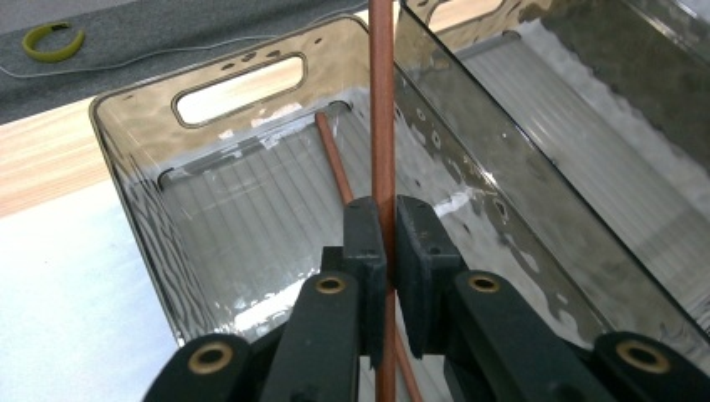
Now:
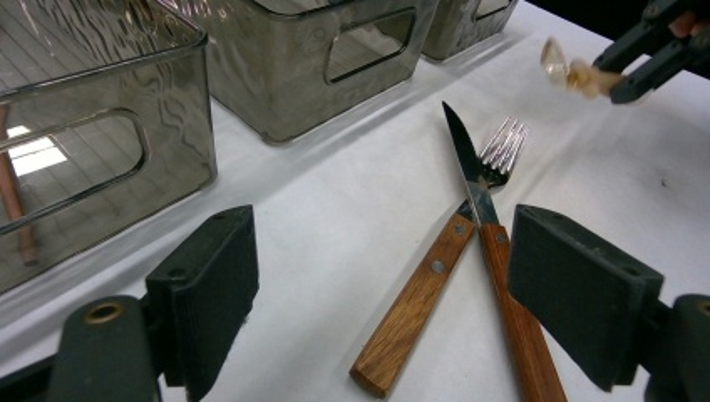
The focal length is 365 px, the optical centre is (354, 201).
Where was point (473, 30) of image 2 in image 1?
out of view
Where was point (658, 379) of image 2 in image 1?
on the gripper
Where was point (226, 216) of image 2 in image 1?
on the gripper
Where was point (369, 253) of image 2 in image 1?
out of view
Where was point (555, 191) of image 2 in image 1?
out of view
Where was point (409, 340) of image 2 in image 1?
out of view
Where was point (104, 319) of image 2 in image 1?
on the gripper
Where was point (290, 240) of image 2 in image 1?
out of view
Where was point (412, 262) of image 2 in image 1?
out of view
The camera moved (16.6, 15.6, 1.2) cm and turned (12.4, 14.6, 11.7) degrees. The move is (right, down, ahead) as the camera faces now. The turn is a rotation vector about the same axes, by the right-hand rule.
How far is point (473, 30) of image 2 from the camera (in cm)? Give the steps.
Same point in image 1: out of view, so can't triangulate
Depth by eye ≈ 33.5 cm
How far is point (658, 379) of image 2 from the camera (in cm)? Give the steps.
Same point in image 1: it moves with the camera, so can't triangulate
Depth by eye ≈ 6.2 cm
